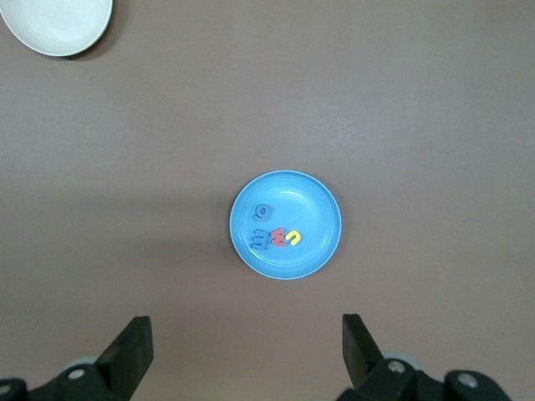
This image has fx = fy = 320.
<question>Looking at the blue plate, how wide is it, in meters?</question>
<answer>roughly 0.195 m</answer>
